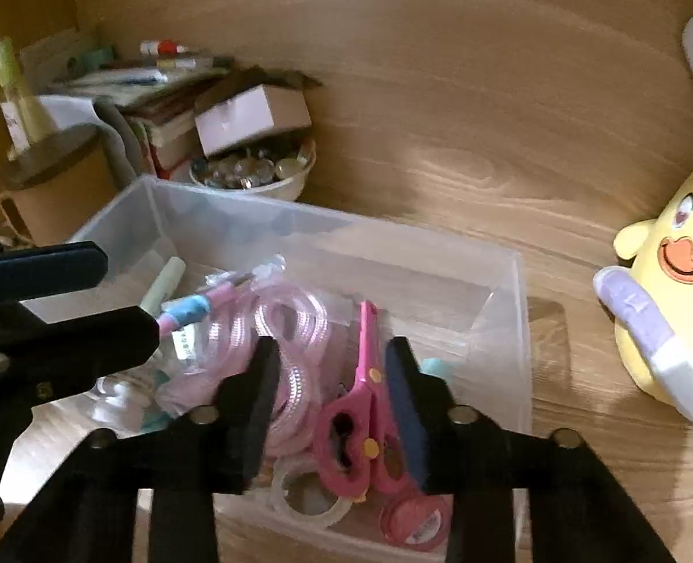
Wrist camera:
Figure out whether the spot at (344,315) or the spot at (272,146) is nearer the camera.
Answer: That's the spot at (344,315).
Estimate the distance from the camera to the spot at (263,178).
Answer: I'd estimate 25.9 cm.
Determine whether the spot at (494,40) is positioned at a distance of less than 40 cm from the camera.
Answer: Yes.
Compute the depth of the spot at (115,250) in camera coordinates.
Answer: 20.8 cm or so.
